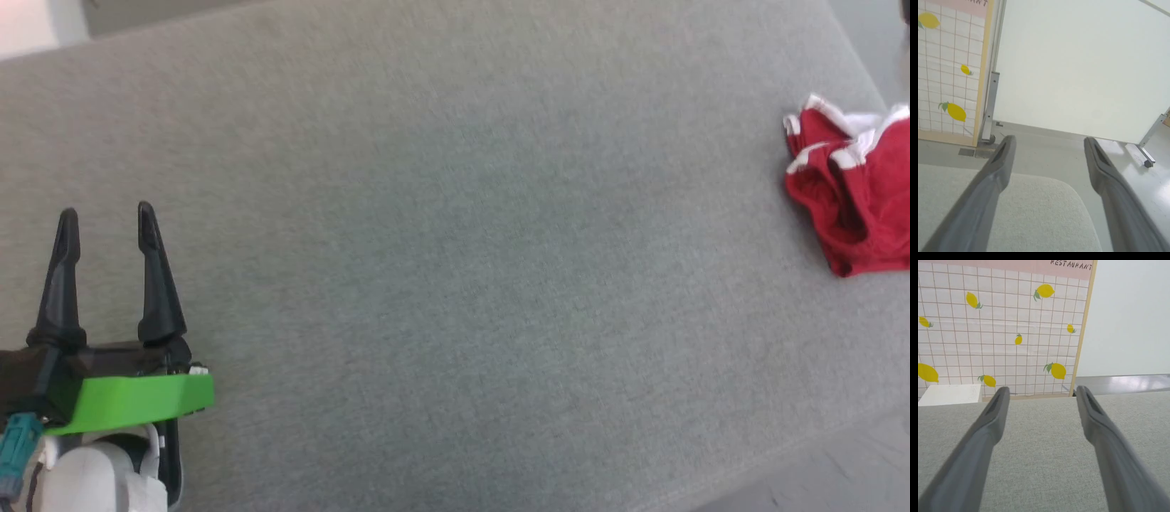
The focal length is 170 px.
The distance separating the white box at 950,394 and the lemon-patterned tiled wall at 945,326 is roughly 27.5 cm.
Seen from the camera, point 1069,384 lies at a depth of 92.2 cm.
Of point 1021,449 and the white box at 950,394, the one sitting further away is the white box at 950,394.
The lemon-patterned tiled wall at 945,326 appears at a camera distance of 64.4 cm.
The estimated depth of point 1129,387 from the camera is 120.0 cm.
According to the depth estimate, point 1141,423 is 29.5 cm from the camera.
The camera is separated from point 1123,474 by 7.3 cm.
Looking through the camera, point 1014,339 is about 74.0 cm away.
